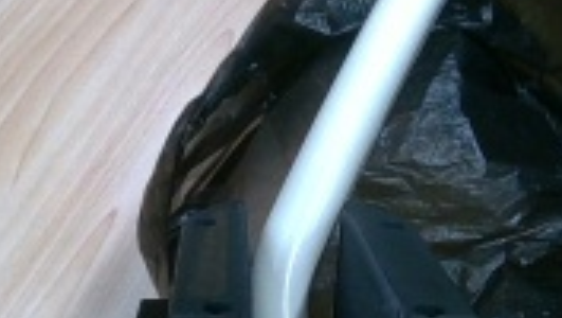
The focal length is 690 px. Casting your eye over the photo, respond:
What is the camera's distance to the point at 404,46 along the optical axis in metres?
0.103

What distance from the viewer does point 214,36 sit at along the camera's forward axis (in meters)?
0.316

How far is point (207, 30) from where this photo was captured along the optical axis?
1.042 ft

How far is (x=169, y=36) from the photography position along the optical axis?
317 mm

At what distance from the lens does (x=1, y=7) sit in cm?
33.1

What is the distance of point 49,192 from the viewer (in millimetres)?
282

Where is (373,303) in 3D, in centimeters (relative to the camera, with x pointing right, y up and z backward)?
(1.1, -1.8, -8.3)

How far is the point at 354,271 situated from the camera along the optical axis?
9.3cm

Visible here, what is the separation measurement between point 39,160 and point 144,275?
0.072 meters

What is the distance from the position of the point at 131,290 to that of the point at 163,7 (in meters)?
0.137

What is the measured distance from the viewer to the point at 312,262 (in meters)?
0.097

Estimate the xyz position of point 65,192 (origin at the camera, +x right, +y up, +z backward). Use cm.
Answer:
(-9.0, -1.4, -28.2)

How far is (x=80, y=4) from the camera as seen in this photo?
1.080ft

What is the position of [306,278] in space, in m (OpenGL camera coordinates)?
(0.003, -0.017, -0.096)
